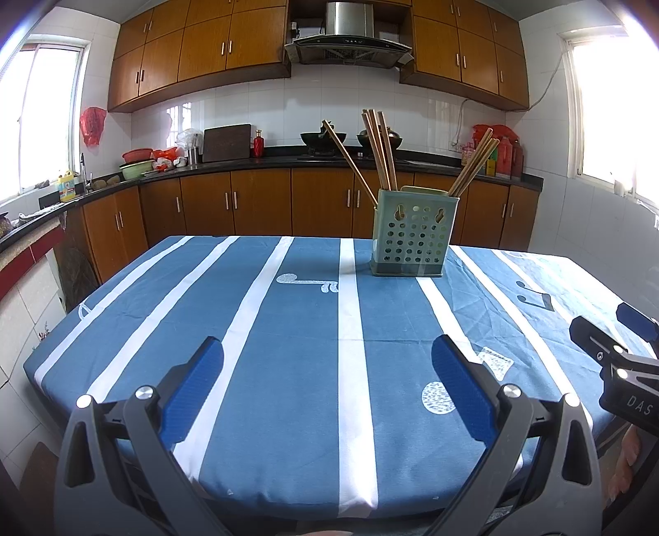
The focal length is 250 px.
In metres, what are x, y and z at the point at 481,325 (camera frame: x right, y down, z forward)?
(0.204, 0.074, 0.288)

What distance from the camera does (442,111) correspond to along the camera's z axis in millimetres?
1669

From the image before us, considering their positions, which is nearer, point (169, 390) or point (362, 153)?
point (169, 390)

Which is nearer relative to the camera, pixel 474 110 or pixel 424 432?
pixel 424 432

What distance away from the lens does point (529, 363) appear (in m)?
0.216

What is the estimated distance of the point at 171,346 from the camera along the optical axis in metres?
0.238

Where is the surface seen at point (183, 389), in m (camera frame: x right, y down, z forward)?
(-0.051, 0.042, 0.070)

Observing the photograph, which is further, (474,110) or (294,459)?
(474,110)

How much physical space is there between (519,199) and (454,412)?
1937 mm

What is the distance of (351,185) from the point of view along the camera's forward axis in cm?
143.3

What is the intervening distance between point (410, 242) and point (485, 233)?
1.558 meters

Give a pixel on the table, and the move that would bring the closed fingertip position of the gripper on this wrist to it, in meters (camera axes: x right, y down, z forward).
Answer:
[124,330], offset (-0.269, 0.046, 0.115)

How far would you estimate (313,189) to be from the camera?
56.60 inches

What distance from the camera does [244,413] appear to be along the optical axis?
0.179m

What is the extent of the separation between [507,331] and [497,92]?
6.718 ft

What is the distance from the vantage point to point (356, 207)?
149.3 centimetres

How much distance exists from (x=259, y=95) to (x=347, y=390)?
2126mm

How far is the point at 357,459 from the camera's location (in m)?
0.147
